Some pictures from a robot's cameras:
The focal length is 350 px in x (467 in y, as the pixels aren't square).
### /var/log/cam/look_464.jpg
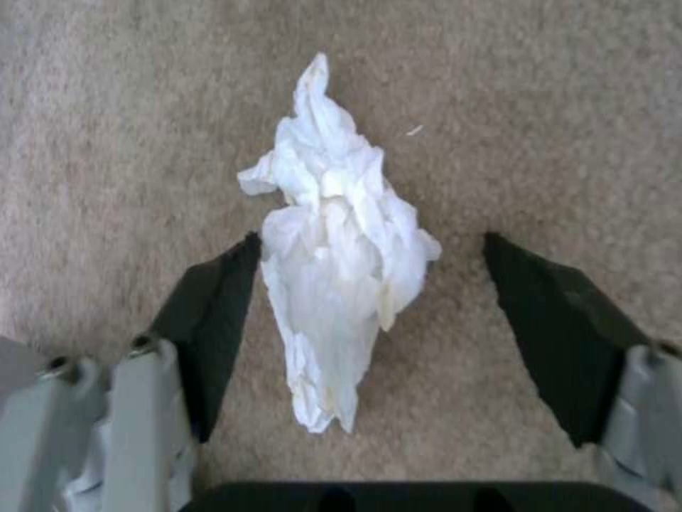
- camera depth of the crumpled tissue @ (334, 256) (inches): 5.2
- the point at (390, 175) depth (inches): 5.6
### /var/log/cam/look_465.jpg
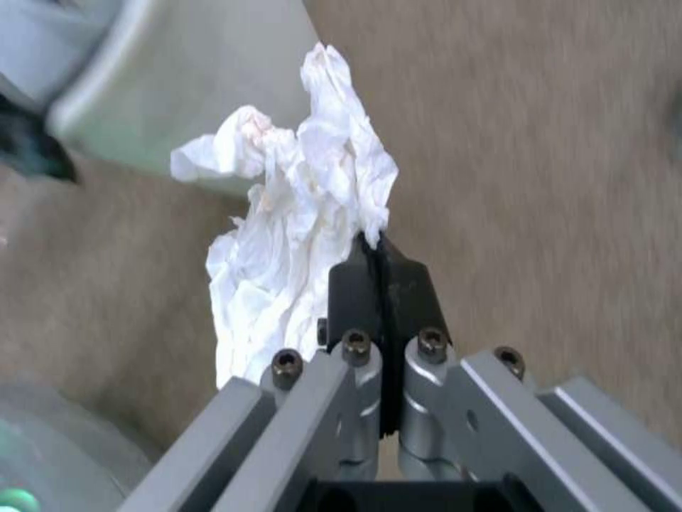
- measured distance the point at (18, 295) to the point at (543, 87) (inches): 30.4
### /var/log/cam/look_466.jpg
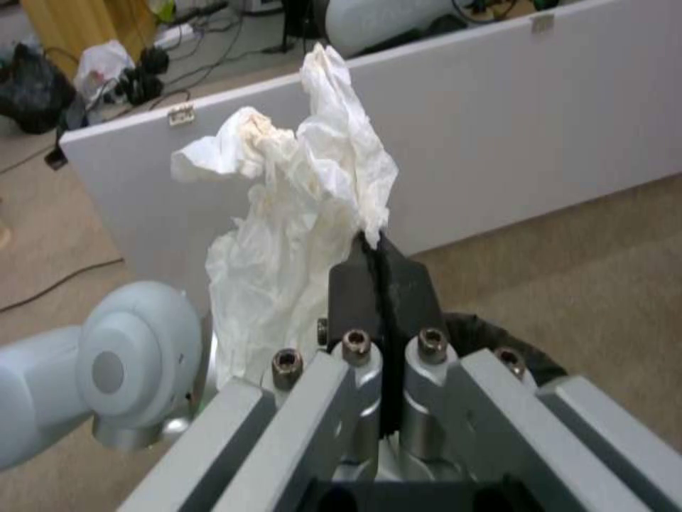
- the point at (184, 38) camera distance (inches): 85.5
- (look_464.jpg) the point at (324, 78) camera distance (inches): 5.1
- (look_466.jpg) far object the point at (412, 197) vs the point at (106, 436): point at (412, 197)
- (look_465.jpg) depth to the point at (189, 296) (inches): 18.7
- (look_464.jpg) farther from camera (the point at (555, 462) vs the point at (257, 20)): point at (257, 20)
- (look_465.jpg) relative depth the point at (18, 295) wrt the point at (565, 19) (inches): 2.9
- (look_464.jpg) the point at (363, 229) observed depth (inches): 5.1
